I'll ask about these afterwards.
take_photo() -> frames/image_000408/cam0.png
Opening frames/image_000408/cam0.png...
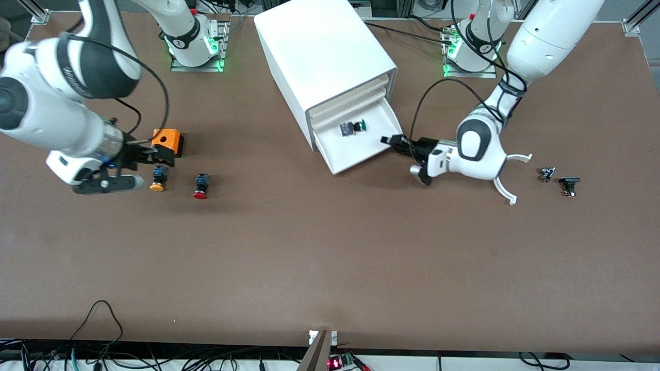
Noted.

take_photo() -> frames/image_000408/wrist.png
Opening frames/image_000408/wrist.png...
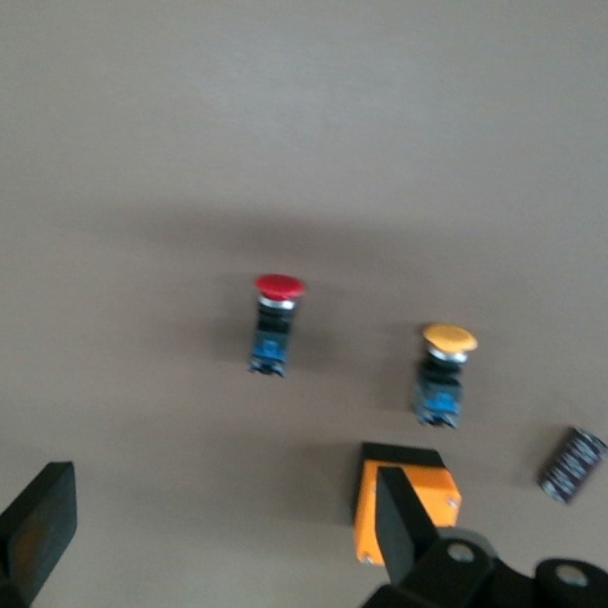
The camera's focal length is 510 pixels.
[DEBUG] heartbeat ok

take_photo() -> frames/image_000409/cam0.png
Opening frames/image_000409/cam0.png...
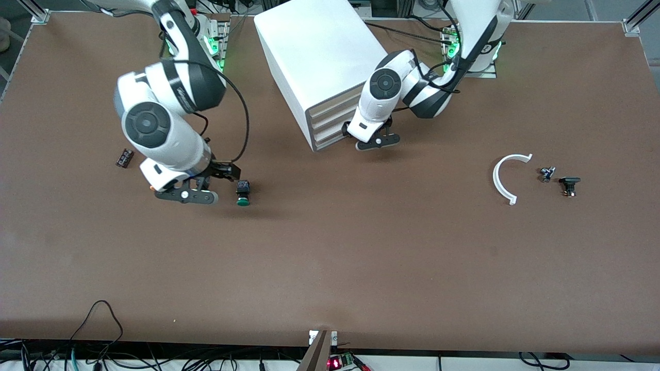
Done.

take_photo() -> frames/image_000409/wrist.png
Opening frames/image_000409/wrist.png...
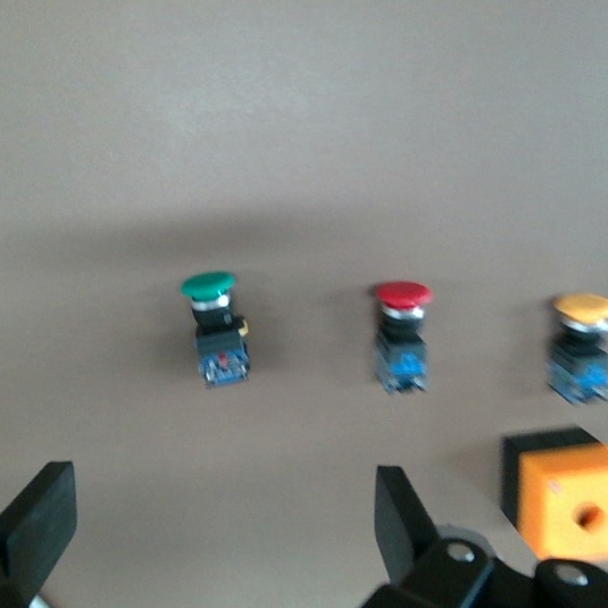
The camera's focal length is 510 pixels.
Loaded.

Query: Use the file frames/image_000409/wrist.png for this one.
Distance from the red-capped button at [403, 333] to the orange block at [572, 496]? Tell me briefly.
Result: Best guess: 17.9 cm.
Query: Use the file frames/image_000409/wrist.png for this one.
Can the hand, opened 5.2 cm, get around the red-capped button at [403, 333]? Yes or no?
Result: Yes
